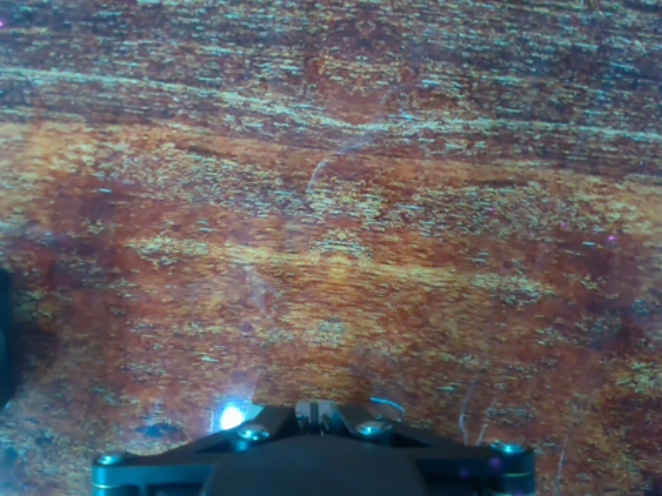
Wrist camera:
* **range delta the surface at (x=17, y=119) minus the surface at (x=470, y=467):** 6 inches
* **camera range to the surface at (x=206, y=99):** 10 inches
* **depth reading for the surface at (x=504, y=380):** 11 inches
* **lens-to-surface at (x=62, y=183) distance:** 11 inches
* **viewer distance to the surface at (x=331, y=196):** 11 inches
